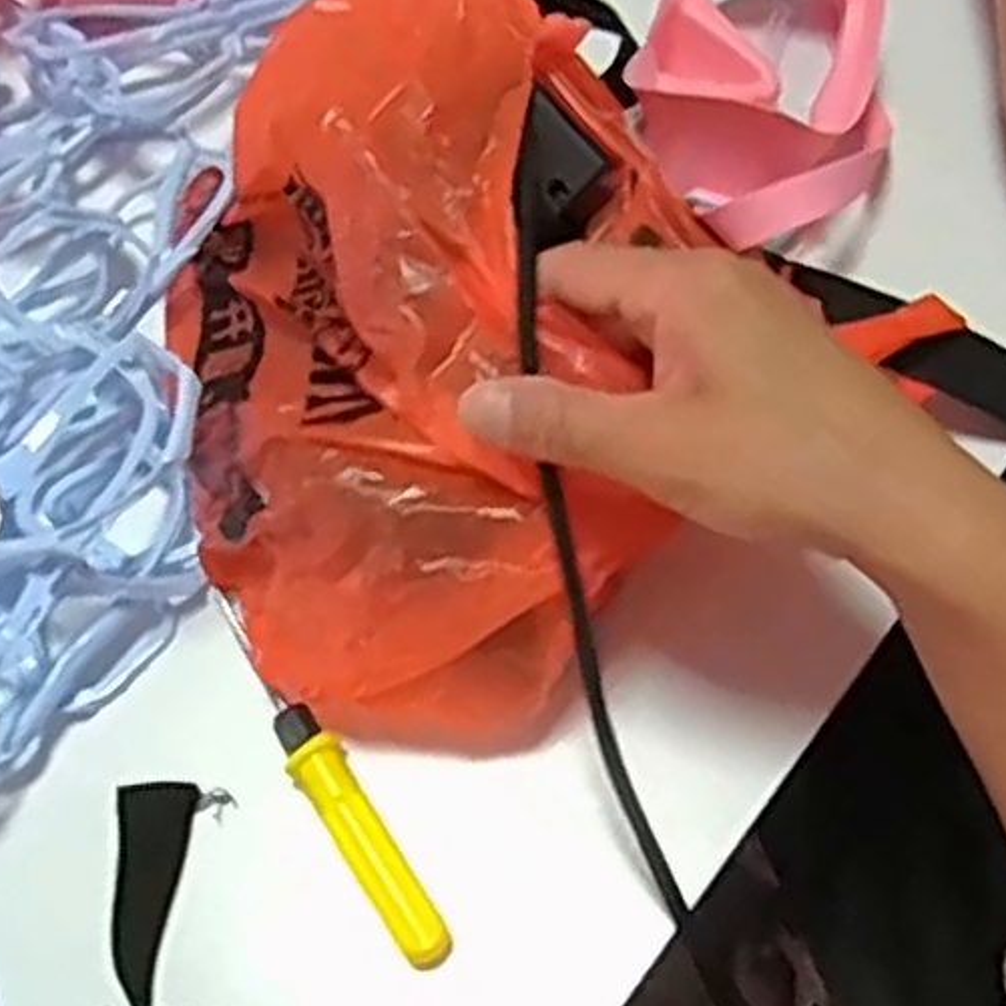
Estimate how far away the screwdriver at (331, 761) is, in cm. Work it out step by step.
Edges: (211, 589), (445, 963)
Physical span across the line of sight ~ 13.6 cm
Span in pixels = sqrt((445 - 211)**2 + (963 - 589)**2) = 441 px
Focal length ~ 1300 px
Depth = focal length * physical span / span in pixels = 1300 * 13.6 / 441 = 40.1 cm
